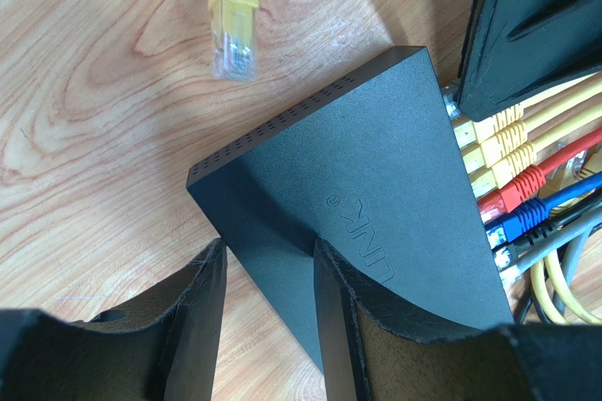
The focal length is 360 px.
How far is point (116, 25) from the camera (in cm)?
13.1
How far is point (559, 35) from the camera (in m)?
0.11
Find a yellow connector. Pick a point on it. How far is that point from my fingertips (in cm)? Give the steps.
Where the fingertips would meet: pixel (270, 250), depth ≈ 14.9 cm
Yellow connector: pixel (226, 25), depth ≈ 13.6 cm
Forward = object depth − fingertip depth = 13.6 − 14.9 = -1.3 cm
Right of the fingertips ≈ -1.7 cm
Down from the fingertips ≈ -8.6 cm
Straight-line distance = √(forward² + right² + down²) = √((-1.3)² + (-1.7)² + (-8.6)²) = 8.9 cm
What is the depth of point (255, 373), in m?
0.21
